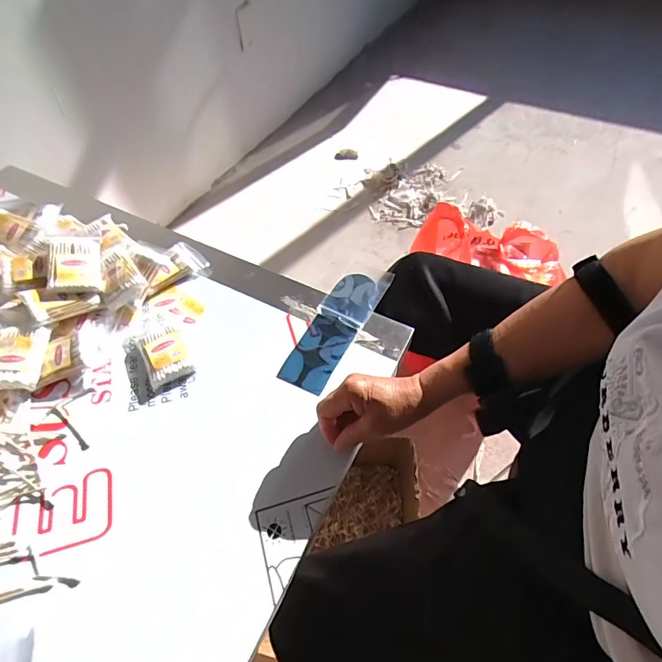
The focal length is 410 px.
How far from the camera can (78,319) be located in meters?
0.53

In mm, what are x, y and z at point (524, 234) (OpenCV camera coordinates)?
(423, -210, 907)

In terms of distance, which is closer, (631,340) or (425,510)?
(631,340)

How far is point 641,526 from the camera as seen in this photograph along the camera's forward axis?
201 mm

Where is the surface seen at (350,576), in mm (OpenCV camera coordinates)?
(20, 252, 426)

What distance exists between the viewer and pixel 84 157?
1.03 metres

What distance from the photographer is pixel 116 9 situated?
78.7 cm

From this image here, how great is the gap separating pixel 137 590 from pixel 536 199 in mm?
1454

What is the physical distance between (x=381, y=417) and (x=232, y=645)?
23.3 cm

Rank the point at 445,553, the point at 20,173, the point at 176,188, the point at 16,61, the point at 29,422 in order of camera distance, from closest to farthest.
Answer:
the point at 445,553 → the point at 29,422 → the point at 20,173 → the point at 16,61 → the point at 176,188

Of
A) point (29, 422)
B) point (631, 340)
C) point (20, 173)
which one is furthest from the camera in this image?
point (20, 173)

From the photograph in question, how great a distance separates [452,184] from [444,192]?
0.162 ft

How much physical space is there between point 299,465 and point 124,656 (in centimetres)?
20.9

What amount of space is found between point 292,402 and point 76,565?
0.26 m

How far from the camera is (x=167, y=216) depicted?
129.0 cm

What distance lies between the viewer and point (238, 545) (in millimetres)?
396

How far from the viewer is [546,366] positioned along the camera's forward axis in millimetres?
371

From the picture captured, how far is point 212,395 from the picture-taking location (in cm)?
49.3

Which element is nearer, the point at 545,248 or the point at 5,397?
the point at 5,397

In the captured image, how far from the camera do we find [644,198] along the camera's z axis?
1.37 m

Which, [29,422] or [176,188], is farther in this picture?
[176,188]

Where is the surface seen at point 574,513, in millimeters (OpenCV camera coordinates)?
(189, 142, 322)

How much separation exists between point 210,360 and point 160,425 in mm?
93
